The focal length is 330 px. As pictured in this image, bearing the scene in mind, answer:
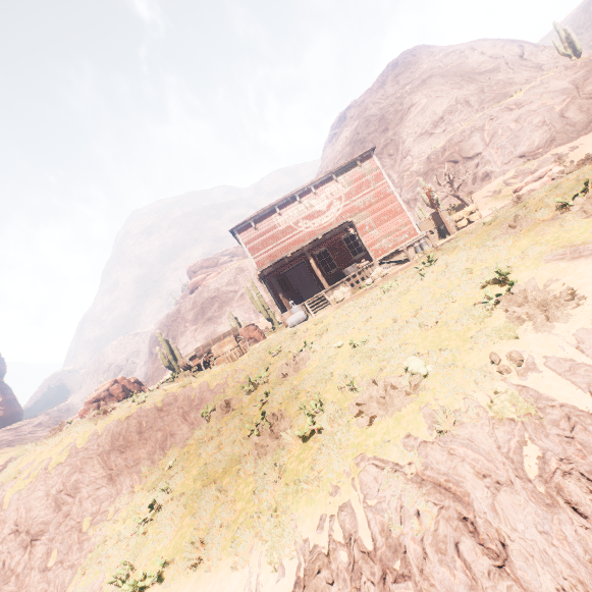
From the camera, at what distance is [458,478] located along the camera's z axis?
4.68 m

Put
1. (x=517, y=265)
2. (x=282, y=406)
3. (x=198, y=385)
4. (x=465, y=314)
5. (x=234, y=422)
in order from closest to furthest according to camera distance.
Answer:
(x=465, y=314), (x=517, y=265), (x=282, y=406), (x=234, y=422), (x=198, y=385)

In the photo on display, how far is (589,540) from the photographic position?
3.69 meters

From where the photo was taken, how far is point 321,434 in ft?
22.9

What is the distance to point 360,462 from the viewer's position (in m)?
5.76

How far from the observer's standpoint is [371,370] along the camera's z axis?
26.7 feet

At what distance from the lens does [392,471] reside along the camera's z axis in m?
5.24

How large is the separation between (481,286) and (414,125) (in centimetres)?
4503

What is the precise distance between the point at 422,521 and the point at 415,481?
536 mm

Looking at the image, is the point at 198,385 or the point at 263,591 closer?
the point at 263,591

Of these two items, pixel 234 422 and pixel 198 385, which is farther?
pixel 198 385

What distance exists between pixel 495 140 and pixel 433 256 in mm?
25312

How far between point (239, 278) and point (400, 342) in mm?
45675

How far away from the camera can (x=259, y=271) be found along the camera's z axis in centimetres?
1813

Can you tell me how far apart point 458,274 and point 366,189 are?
12.6 meters

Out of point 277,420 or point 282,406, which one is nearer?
point 277,420

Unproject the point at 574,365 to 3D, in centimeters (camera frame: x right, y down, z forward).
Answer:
(434, 109, 503)

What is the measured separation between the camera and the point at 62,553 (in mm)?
8983

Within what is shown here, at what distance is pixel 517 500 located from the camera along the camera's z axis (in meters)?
4.19

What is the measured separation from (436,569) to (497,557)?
0.76 metres

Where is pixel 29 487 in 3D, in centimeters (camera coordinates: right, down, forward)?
(-899, 647, 1089)

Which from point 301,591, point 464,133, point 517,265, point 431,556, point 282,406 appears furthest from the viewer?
point 464,133

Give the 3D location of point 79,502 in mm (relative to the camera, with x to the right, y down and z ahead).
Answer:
(-6908, 6633, 10321)
